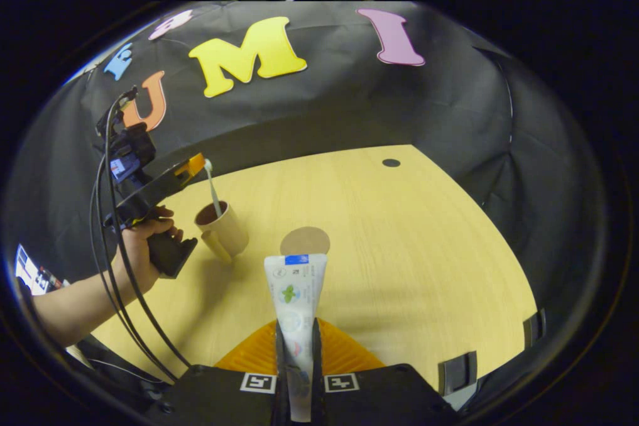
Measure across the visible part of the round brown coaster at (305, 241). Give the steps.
Physical size: about 8.7 cm
Edge pixels: (282, 241), (329, 239)
Size in pixels = sqrt((329 - 282)^2 + (241 - 239)^2) = 47 px
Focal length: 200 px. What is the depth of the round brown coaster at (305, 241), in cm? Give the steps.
Distance from the camera = focal length * physical size / size in pixels = 200 * 8.7 / 47 = 37.0 cm
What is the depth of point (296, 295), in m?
0.13
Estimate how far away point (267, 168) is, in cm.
64.7
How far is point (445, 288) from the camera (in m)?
0.24
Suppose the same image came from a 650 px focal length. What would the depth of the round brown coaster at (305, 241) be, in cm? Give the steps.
Distance from the camera = focal length * physical size / size in pixels = 650 * 8.7 / 47 = 120.3 cm
